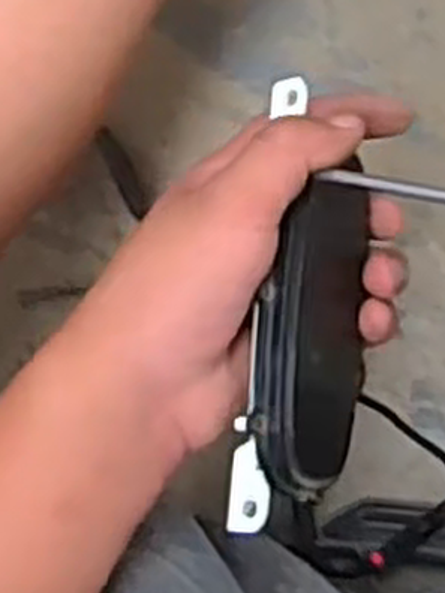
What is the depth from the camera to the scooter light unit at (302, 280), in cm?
41.3
